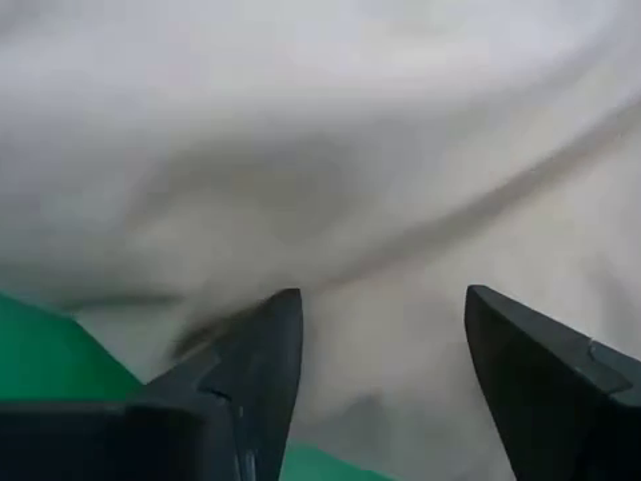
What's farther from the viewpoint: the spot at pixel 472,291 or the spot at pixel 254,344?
The spot at pixel 472,291
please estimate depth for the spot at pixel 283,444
Roughly 86 mm
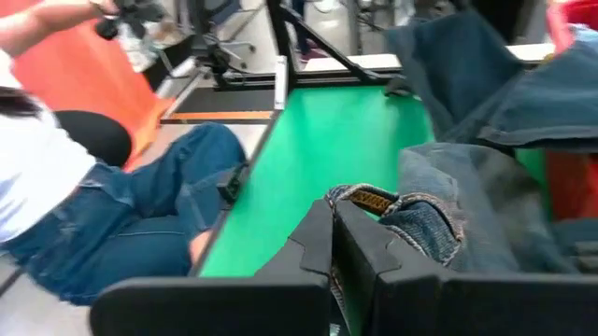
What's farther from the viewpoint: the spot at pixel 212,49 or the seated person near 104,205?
The spot at pixel 212,49
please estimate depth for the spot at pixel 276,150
Roughly 737 mm
